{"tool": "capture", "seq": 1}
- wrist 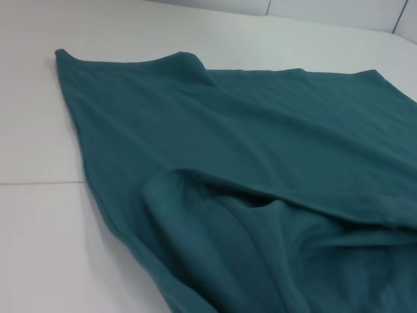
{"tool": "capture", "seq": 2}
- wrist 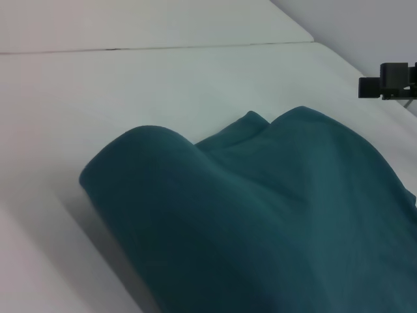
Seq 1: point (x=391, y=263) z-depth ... 11.9 inches
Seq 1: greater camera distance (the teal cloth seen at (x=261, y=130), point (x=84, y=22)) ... point (x=84, y=22)
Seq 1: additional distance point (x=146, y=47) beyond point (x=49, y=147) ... 9.6 inches
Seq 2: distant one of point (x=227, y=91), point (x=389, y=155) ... point (x=389, y=155)
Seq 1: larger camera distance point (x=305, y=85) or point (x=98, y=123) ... point (x=305, y=85)
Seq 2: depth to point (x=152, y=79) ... 14.7 inches
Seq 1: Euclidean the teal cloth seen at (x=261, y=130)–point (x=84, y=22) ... 13.6 inches
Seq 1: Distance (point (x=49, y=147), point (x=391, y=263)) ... 11.3 inches
